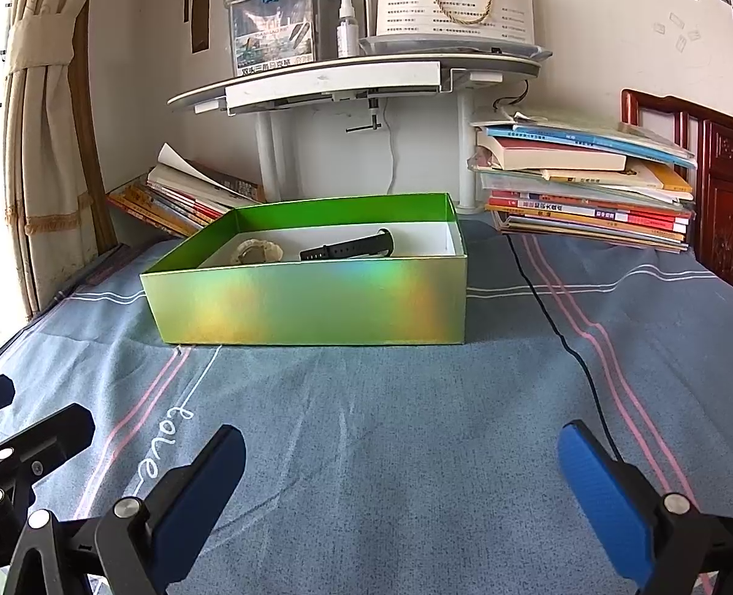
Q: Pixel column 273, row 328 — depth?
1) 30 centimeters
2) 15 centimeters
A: 1
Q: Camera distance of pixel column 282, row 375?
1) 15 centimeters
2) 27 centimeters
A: 2
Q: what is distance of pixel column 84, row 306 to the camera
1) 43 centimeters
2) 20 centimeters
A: 1
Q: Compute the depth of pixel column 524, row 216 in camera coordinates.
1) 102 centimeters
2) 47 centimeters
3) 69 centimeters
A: 2
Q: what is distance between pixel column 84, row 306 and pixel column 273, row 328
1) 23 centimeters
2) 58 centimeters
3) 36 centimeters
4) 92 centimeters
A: 3
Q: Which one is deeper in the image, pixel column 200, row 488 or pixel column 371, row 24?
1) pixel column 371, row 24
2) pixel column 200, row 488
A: 1
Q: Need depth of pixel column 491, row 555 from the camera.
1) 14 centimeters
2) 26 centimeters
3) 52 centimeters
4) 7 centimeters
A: 1
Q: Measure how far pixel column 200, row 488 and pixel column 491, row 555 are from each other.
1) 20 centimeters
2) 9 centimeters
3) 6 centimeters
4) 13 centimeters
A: 4
